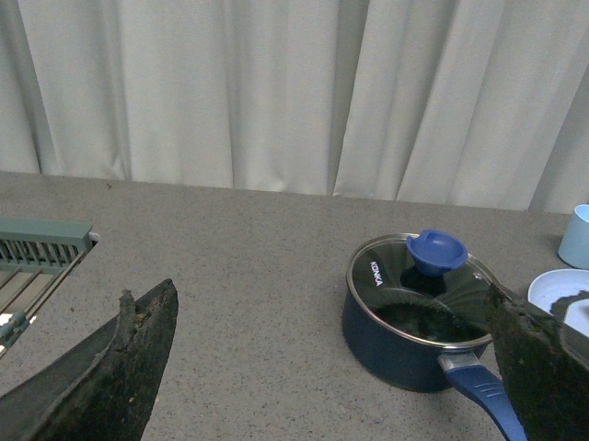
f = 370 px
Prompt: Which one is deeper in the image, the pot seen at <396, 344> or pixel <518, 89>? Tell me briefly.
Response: Pixel <518, 89>, by depth.

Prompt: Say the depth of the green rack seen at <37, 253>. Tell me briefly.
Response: Roughly 605 mm from the viewpoint.

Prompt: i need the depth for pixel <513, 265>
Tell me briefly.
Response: The camera is 579 mm from pixel <513, 265>.

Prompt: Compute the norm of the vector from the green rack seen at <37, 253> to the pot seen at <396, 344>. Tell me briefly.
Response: Straight line: 587 mm.

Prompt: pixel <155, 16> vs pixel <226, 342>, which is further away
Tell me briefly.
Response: Pixel <155, 16>, it's more distant.

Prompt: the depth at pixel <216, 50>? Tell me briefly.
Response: It's roughly 589 mm from the lens.

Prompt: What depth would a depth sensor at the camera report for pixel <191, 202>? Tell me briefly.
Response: It's roughly 677 mm from the lens.

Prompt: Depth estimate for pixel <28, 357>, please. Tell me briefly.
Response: Close to 395 mm.

